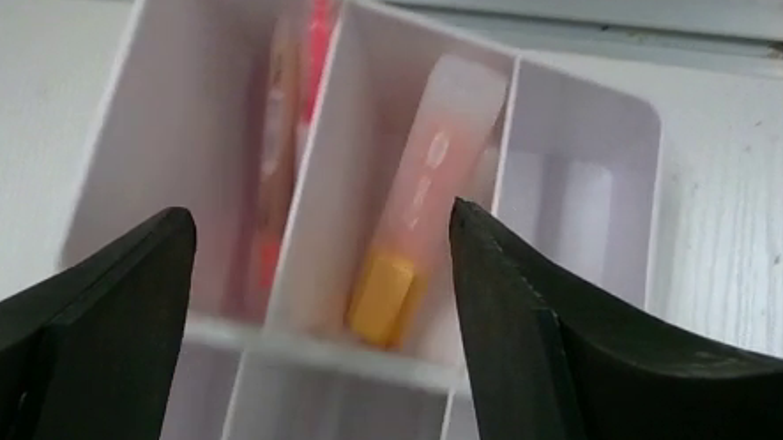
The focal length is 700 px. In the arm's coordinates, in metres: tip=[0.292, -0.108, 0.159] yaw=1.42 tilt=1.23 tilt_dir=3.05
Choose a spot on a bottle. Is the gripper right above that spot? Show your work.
Bottle: pixel (462, 99)
Spot straight below the gripper: (384, 281)
Error right in the picture ≈ 0.031 m
Error up in the picture ≈ 0.045 m
Picture right, in the arm's axes = (cos(yaw), sin(yaw)) = (cos(1.42), sin(1.42)) = (0.150, 0.989)
Picture up, in the arm's axes = (-sin(yaw), cos(yaw)) = (-0.989, 0.150)
Move = error right * picture right + error up * picture up = 0.031 * (0.150, 0.989) + 0.045 * (-0.989, 0.150) = (-0.040, 0.037) m
Goal = tip + move = (0.292, -0.108) + (-0.040, 0.037) = (0.252, -0.071) m
Distance to move = sqrt((-0.040)^2 + 0.037^2) = 0.054 m
Lined up (within 0.02 m)? 0.054 >= 0.02, so no
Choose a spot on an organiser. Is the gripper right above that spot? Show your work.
Organiser: pixel (310, 439)
Spot straight below the gripper: (384, 281)
Error right in the picture ≈ -0.035 m
Error up in the picture ≈ -0.053 m
Picture right, in the arm's axes = (cos(yaw), sin(yaw)) = (cos(1.42), sin(1.42)) = (0.150, 0.989)
Picture up, in the arm's axes = (-sin(yaw), cos(yaw)) = (-0.989, 0.150)
Move = error right * picture right + error up * picture up = -0.035 * (0.150, 0.989) + (-0.053) * (-0.989, 0.150) = (0.047, -0.043) m
Goal = tip + move = (0.292, -0.108) + (0.047, -0.043) = (0.339, -0.151) m
Distance to move = sqrt(0.047^2 + (-0.043)^2) = 0.064 m
Lined up (within 0.02 m)? 0.064 >= 0.02, so no
